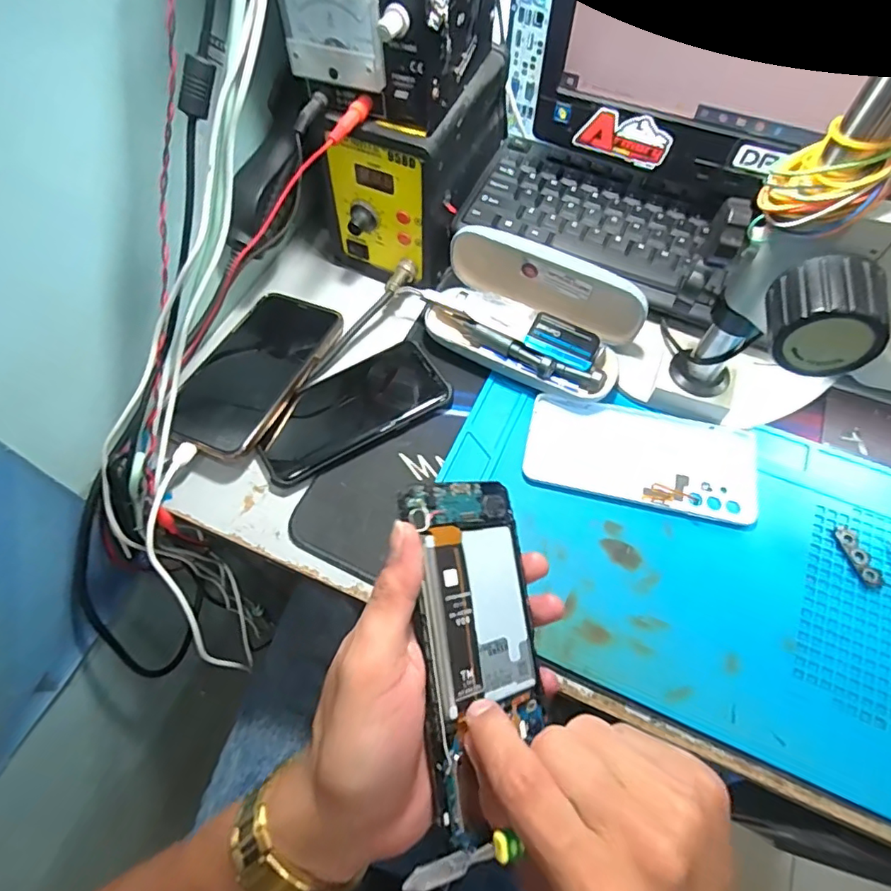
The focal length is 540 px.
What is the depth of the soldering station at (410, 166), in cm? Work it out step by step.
Edge pixels: (491, 47), (391, 274)
Physical span across the view: about 21.0 cm
Span in the image = sqrt((491 - 391)^2 + (274 - 47)^2) = 248 px
Distance from the camera = focal length * physical span / span in the image = 540 * 21.0 / 248 = 45.7 cm
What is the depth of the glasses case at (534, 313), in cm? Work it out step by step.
Edge pixels: (420, 294), (616, 381)
Physical span across the view: about 16.7 cm
Span in the image = sqrt((616 - 420)^2 + (381 - 294)^2) = 214 px
Distance from the camera = focal length * physical span / span in the image = 540 * 16.7 / 214 = 42.1 cm
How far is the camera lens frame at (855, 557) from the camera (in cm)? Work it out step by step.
Edge pixels: (837, 526), (878, 589)
Physical span across the view: about 5.1 cm
Span in the image = sqrt((878 - 837)^2 + (589 - 526)^2) = 75 px
Distance from the camera = focal length * physical span / span in the image = 540 * 5.1 / 75 = 36.7 cm
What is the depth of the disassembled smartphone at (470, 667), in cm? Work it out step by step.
Edge pixels: (438, 483), (479, 846)
Physical span across the view: about 17.7 cm
Span in the image = sqrt((479 - 438)^2 + (846 - 483)^2) = 365 px
Distance from the camera = focal length * physical span / span in the image = 540 * 17.7 / 365 = 26.2 cm
